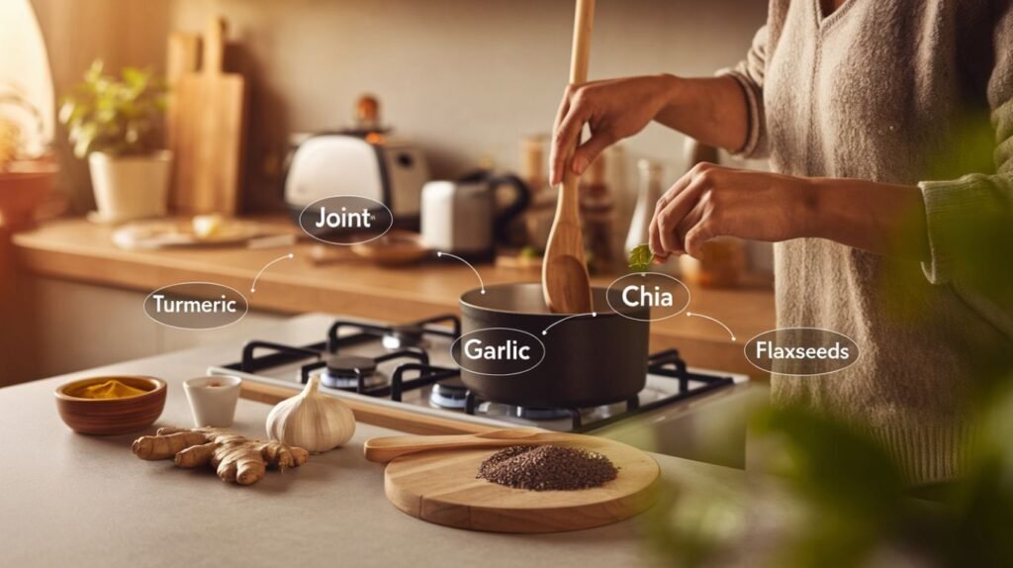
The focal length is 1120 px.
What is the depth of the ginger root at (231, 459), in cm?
107.7
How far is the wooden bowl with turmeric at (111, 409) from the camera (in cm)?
118.8
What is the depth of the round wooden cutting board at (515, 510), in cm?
94.5
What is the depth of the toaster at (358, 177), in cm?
284.2
